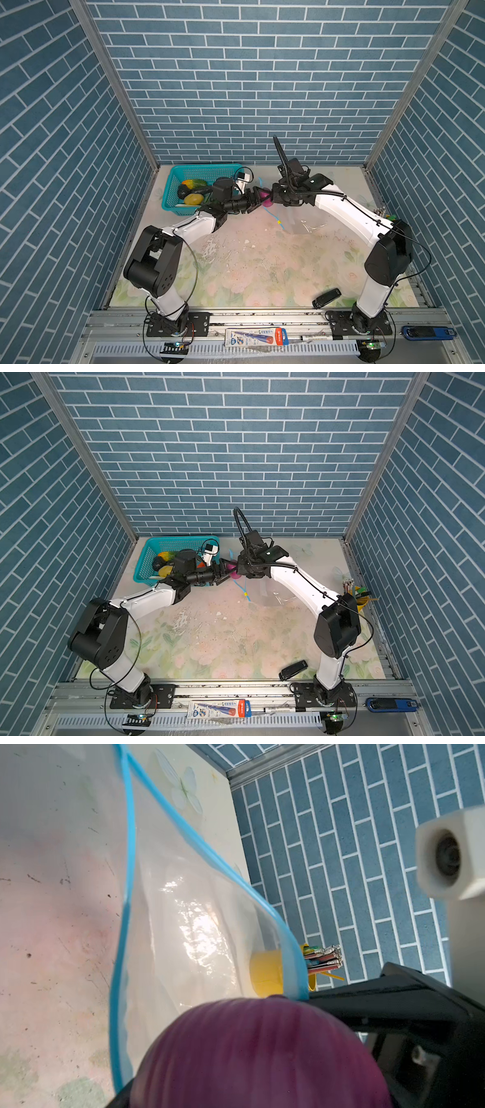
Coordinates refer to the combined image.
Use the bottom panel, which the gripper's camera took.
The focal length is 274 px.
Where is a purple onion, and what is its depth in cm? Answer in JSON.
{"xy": [259, 1071], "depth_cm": 6.3}
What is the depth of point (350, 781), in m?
0.630
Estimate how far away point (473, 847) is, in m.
0.087
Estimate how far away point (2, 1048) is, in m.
0.191
